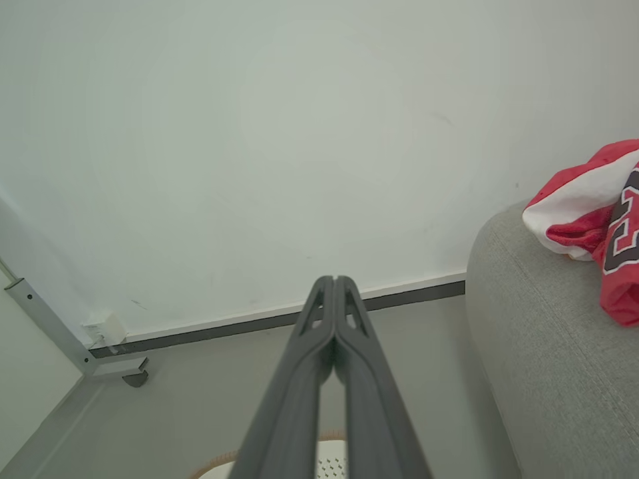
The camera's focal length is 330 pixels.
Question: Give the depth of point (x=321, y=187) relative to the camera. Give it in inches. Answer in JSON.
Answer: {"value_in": 28.0}

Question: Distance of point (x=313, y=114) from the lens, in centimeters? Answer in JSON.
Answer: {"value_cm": 64.7}

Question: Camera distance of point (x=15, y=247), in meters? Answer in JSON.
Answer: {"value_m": 0.912}

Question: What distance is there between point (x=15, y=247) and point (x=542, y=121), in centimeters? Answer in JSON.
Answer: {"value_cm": 131.8}

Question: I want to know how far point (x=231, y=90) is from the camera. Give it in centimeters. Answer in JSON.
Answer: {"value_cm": 64.9}

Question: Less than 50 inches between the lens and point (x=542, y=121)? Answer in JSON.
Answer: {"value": true}

